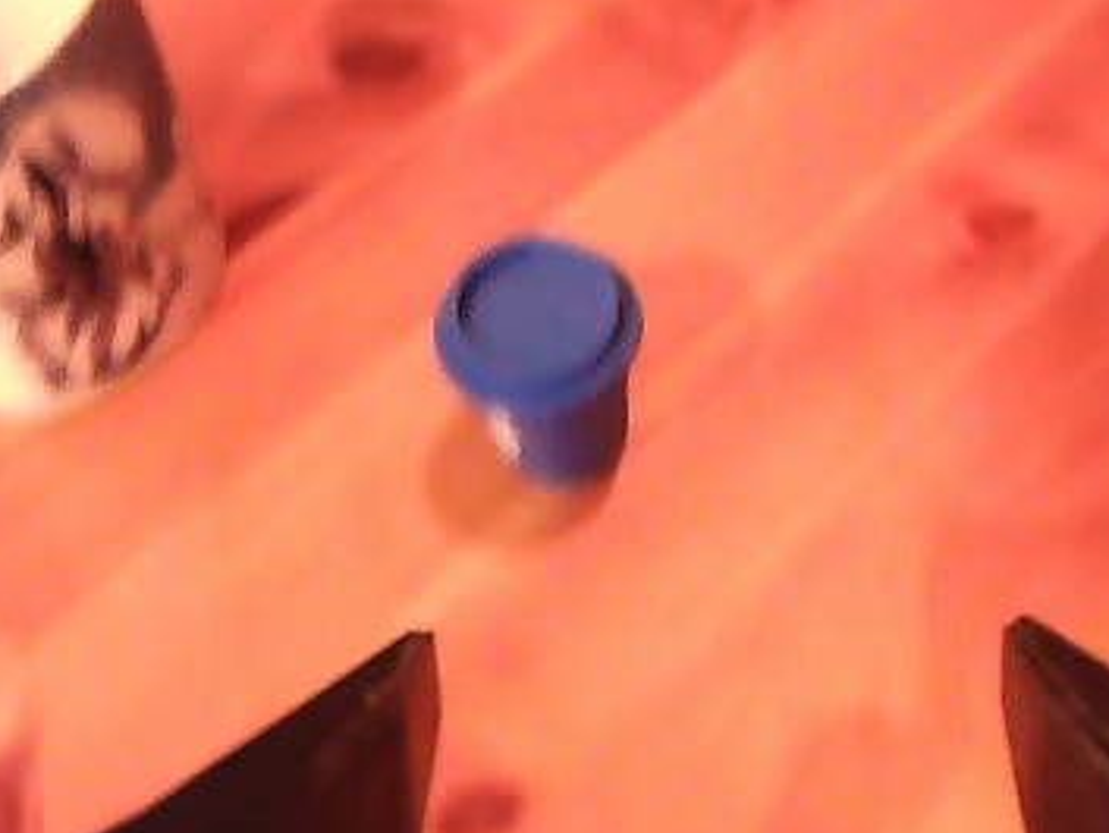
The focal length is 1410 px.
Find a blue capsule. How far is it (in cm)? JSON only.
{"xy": [538, 353], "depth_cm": 23.8}
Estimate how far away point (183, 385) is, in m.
0.290
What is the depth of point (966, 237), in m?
0.296
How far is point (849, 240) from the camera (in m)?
0.298
